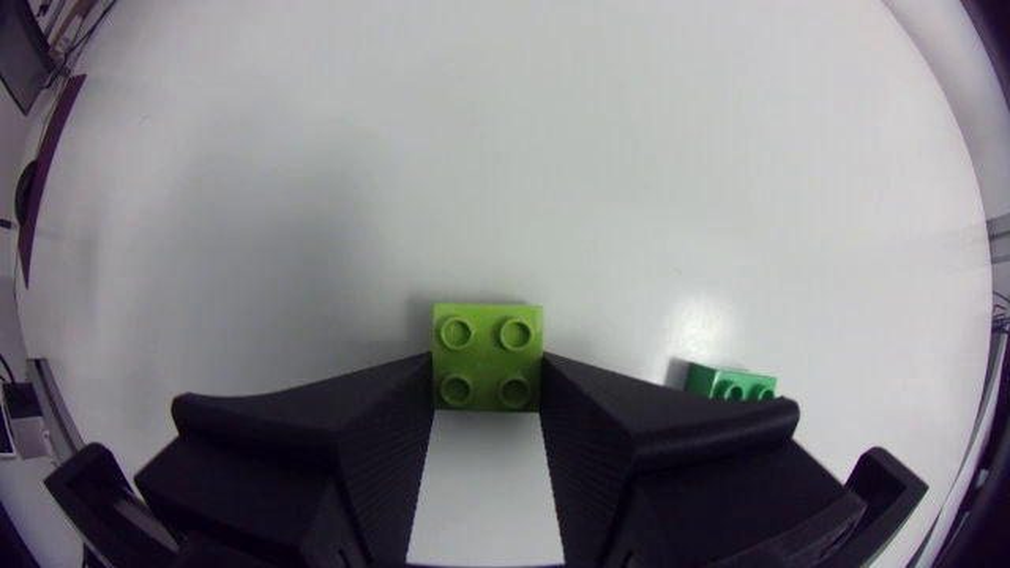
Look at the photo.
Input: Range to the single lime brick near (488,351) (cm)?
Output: 10.2
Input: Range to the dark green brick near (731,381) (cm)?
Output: 9.1
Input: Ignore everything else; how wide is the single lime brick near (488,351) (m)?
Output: 0.032
